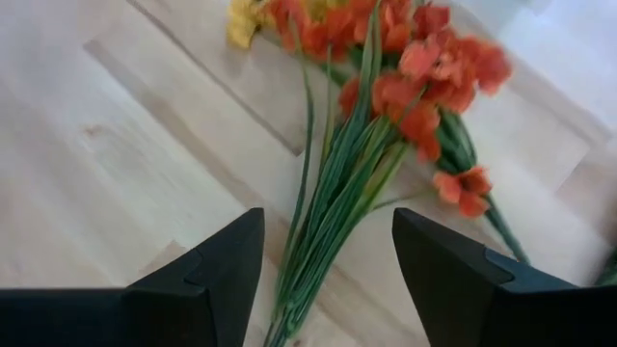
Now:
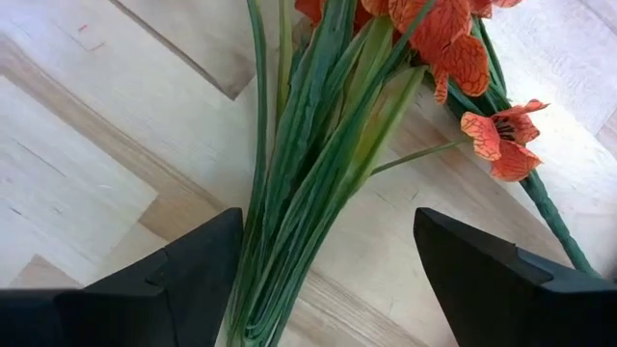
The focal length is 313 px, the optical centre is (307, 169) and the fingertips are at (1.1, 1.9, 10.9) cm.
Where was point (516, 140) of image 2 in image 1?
[474, 190]
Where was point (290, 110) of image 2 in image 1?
[331, 160]
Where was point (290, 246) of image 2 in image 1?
[322, 244]
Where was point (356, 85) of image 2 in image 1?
[368, 149]
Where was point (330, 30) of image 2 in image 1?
[354, 118]
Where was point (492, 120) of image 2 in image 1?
[457, 177]
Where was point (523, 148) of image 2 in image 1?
[479, 195]
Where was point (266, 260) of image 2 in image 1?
[306, 253]
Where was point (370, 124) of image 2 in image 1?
[377, 172]
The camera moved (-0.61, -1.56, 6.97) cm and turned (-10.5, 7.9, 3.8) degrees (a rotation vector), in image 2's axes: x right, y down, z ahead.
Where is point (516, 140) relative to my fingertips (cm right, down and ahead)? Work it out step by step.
In image 1: (474, 190)
Lens distortion: small
Without the rotation = (474, 190) rotated by (10.5, -7.9, -3.8) degrees = (422, 124)
Disparity in x = 422 - 516 = -94 px
Pixels from centre = 422 - 307 = 115 px
Depth = (focal length * move right - pixels from centre * move ahead) / disparity = (313 * (-0.61) - 115 * 6.97) / (-94) = (-190.93 - 801.55) / (-94) = -992.48 / (-94) = 10.6 cm
Right of the camera = (x - centre x) * depth / focal length = (516 - 307) * 10.6 / 313 = 7.1 cm
Down from the camera = (y - centre y) * depth / focal length = (140 - 169) * 10.6 / 313 = -1.0 cm
Offset = (right, down, depth) - fingertips = (7.1, -1.0, 10.6) - (1.1, 1.9, 10.9) = (6.0, -2.9, -0.3) cm
Between the fingers? no
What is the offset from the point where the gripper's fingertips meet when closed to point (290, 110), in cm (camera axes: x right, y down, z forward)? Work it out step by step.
In image 1: (331, 160)
Lens distortion: small
Without the rotation = (331, 160) rotated by (10.5, -7.9, -3.8) degrees = (285, 101)
Disparity in y = 101 - 110 = -9 px, too small to triangulate
Estimated depth ≈ 9.6 cm
Right of the camera = (x - centre x) * depth / focal length = (290 - 307) * 9.6 / 313 = -0.5 cm
Down from the camera = (y - centre y) * depth / focal length = (110 - 169) * 9.6 / 313 = -1.8 cm
Offset = (right, down, depth) - fingertips = (-0.5, -1.8, 9.6) - (1.1, 1.9, 10.9) = (-1.6, -3.7, -1.3) cm
Between the fingers? no
